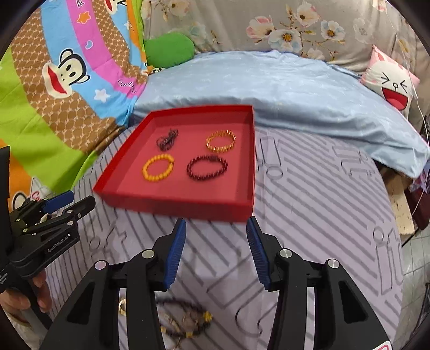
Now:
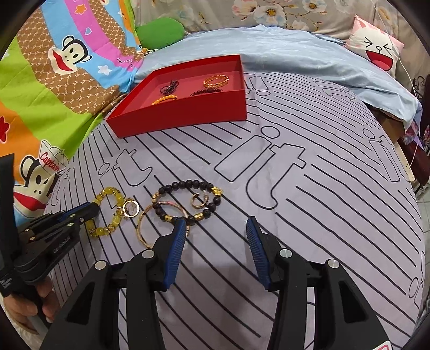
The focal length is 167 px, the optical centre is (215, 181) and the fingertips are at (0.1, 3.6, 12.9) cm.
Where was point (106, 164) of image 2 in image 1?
[96, 238]
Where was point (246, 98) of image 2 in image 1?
[254, 181]
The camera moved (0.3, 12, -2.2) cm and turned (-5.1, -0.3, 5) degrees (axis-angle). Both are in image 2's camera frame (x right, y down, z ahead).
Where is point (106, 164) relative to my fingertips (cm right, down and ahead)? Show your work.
Same point in image 1: (96, 238)
Lens distortion: too large to triangulate
Depth by eye ≈ 23.9 cm
Right of the camera ≈ -18.7 cm
Down from the camera ≈ -2.9 cm
Offset = (right, down, depth) - fingertips = (-18.7, -2.9, 23.9) - (0.1, 3.6, 12.9) = (-18.8, -6.5, 11.0) cm
Would closing now pinch that exact spot? no
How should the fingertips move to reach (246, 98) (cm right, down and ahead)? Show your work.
Same point in image 1: (254, 181)
Lens distortion: too large to triangulate
Depth by eye ≈ 26.6 cm
Right of the camera ≈ 5.5 cm
Down from the camera ≈ -14.6 cm
Offset = (right, down, depth) - fingertips = (5.5, -14.6, 26.6) - (0.1, 3.6, 12.9) = (5.4, -18.2, 13.7) cm
Would closing now pinch that exact spot? no
